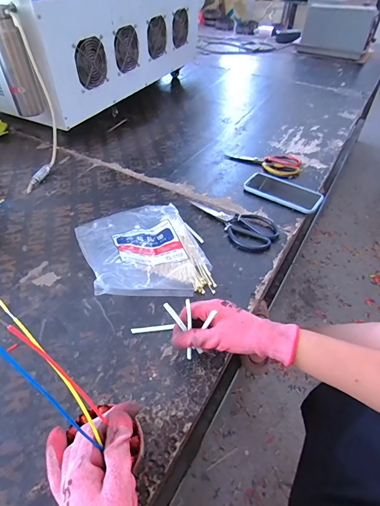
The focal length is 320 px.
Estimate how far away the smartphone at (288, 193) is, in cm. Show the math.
Edge pixels: (247, 179), (319, 206)
Physical size across the view ≈ 17.5 cm
Size in pixels = sqrt((319 - 247)^2 + (206 - 179)^2) = 77 px
Depth = focal length * physical size / size in pixels = 320 * 17.5 / 77 = 72.7 cm
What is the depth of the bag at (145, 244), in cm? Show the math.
Edge pixels: (81, 251), (203, 251)
Physical size across the view ≈ 21.7 cm
Size in pixels = 203 - 81 = 122 px
Depth = focal length * physical size / size in pixels = 320 * 21.7 / 122 = 56.9 cm
